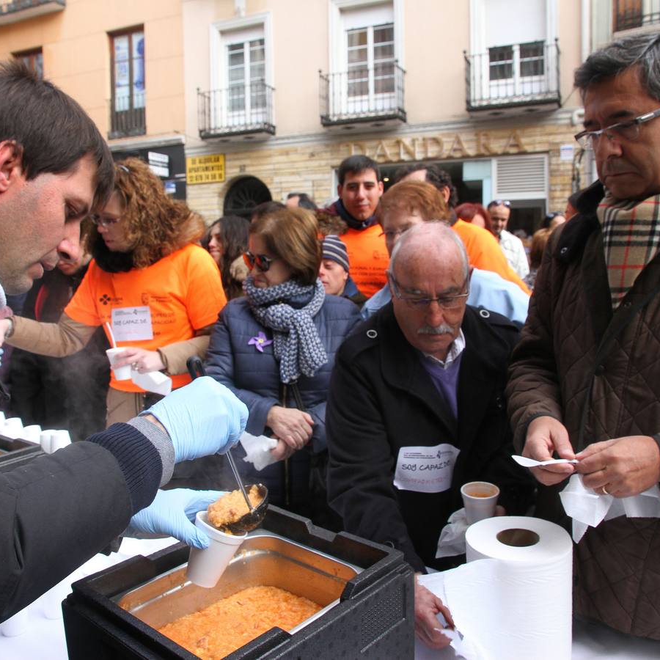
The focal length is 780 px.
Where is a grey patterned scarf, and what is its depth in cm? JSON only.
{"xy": [290, 325], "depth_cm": 210.1}
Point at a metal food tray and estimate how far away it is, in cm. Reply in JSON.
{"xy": [241, 576], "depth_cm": 130.3}
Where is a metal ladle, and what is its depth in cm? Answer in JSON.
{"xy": [246, 490], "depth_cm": 121.6}
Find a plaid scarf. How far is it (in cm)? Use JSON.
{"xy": [644, 226], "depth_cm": 130.4}
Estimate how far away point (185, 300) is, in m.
2.41
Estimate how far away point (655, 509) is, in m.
1.22
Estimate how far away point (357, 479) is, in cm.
156.5
